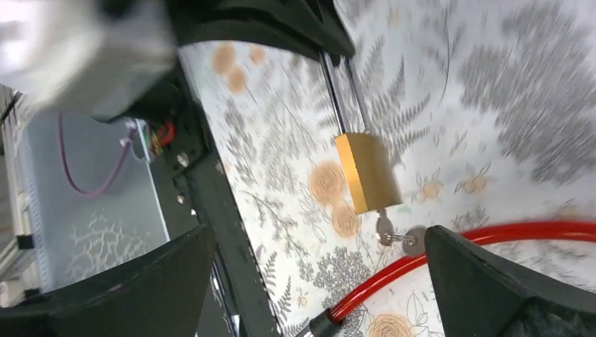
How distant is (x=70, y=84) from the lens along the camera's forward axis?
106 millimetres

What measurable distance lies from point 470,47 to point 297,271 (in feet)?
0.819

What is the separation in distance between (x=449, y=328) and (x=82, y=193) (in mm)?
650

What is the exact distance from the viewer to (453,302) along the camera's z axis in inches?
4.41

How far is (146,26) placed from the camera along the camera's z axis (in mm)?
101

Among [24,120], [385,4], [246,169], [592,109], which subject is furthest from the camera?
[24,120]

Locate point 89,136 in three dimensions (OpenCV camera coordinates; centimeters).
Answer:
(-34.0, -5.2, 62.7)

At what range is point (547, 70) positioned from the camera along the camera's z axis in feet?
0.821

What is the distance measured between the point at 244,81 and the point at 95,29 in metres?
0.342

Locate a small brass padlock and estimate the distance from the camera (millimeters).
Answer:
[367, 172], 205 millimeters

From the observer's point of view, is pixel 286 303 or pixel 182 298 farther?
pixel 286 303

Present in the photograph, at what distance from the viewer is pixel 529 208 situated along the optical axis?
246 mm

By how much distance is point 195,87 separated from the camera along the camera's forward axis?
18.97 inches

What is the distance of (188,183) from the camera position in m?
0.466

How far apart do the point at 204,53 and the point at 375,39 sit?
23.7 centimetres

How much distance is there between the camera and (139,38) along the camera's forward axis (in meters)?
0.101

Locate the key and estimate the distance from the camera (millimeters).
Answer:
(386, 230), 308 millimeters

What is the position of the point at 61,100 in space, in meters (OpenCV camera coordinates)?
(-0.068, -0.019, 0.111)

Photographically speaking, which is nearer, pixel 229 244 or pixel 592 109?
pixel 592 109
